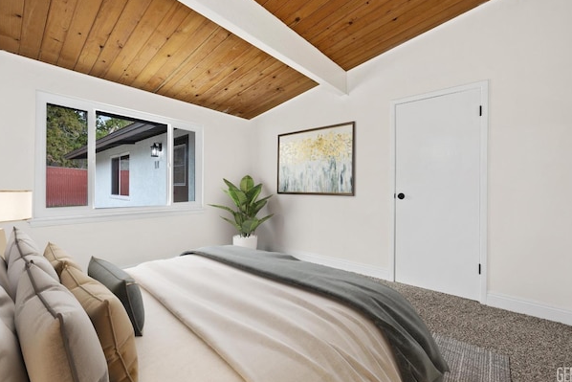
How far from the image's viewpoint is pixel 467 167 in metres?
2.76

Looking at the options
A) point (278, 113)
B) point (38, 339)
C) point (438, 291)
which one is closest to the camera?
point (38, 339)

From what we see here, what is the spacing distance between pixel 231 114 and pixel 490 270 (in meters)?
3.93

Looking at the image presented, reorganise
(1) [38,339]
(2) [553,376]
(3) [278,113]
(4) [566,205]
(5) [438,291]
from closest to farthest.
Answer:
(1) [38,339] → (2) [553,376] → (4) [566,205] → (5) [438,291] → (3) [278,113]

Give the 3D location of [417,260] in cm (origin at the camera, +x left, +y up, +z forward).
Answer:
(-145, -77, 306)

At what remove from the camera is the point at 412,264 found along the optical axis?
310cm

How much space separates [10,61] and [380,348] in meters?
3.67

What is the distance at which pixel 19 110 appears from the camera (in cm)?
259

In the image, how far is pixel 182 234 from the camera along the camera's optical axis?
12.7 ft

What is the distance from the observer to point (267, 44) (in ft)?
8.39

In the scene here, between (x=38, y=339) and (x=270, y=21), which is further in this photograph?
(x=270, y=21)

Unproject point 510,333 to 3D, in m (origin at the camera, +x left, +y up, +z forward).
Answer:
(-1.69, -1.07, 2.08)

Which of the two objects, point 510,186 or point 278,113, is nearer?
point 510,186

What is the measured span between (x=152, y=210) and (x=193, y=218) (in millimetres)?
605

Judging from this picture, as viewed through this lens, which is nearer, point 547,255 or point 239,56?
point 547,255

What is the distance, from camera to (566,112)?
2281mm

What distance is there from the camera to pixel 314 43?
9.94ft

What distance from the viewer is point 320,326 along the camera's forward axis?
106cm

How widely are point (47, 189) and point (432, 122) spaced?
159 inches

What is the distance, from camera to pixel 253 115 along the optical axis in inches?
184

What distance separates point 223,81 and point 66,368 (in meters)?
3.39

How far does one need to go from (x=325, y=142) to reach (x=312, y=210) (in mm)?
984

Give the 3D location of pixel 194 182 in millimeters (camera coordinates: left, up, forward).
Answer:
(1354, 128, 4138)
